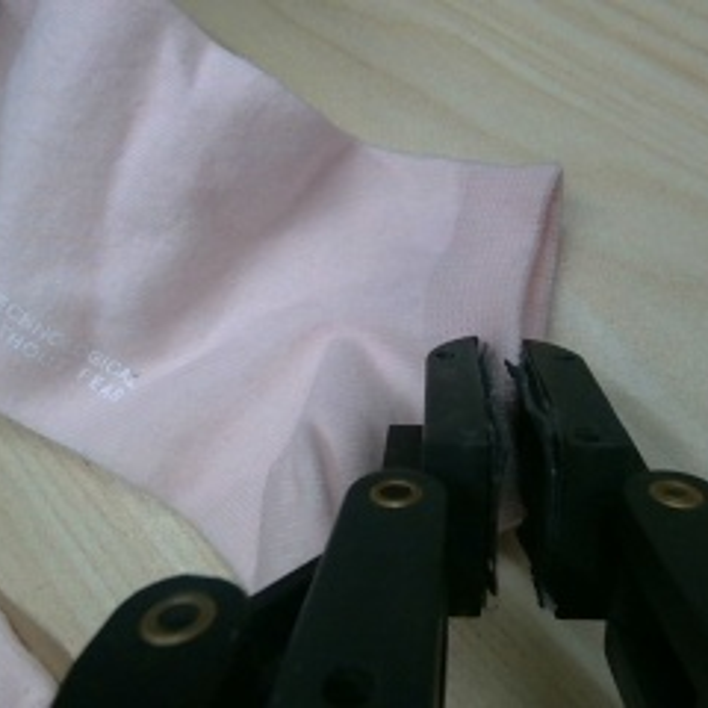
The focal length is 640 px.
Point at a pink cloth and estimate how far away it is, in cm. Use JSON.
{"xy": [207, 269], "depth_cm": 10.4}
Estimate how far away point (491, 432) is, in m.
0.08
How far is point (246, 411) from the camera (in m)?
0.10
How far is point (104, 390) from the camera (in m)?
0.10
